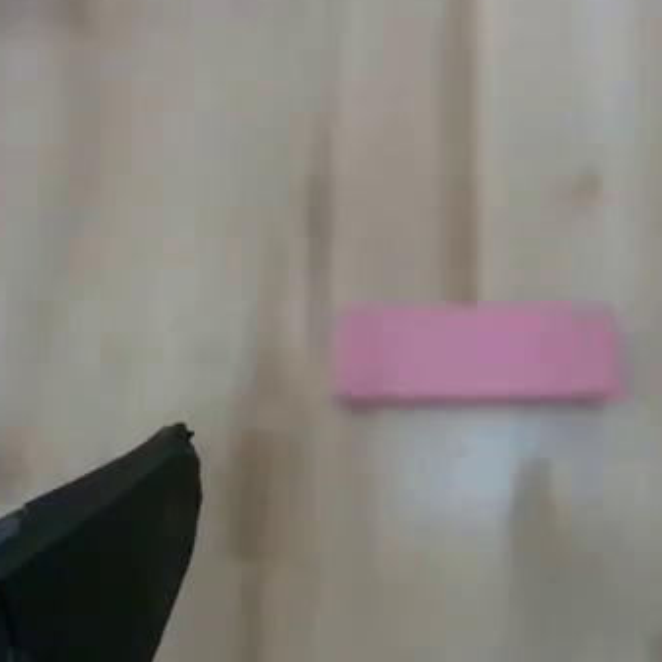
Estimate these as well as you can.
> remaining gripper advance to the pink block seen at (521, 350)?
About 5.6 centimeters
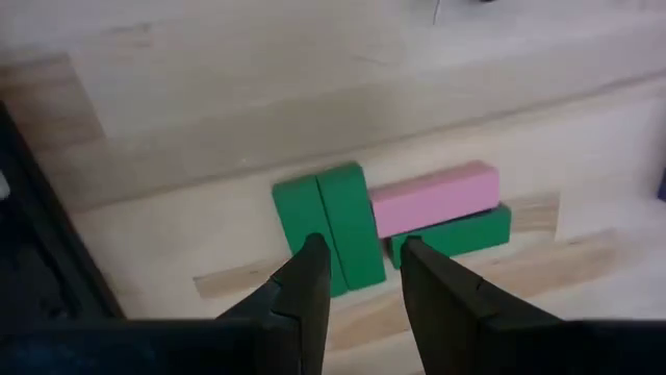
> remaining gripper advance to the small pink rectangular block seen at (454, 193)?
About 8.0 centimeters
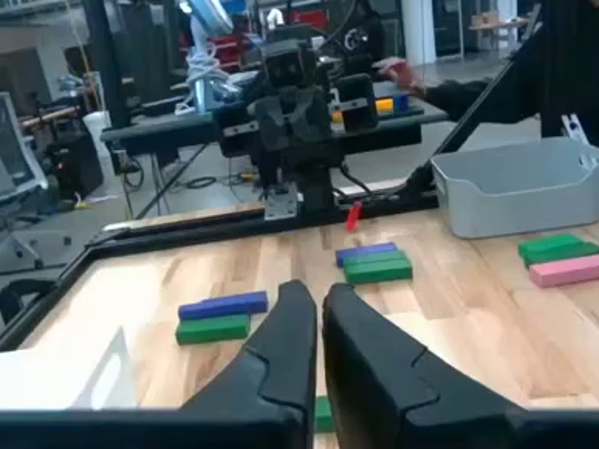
> remaining gripper advance to the blue block seen at (249, 304)?
About 37.8 centimeters
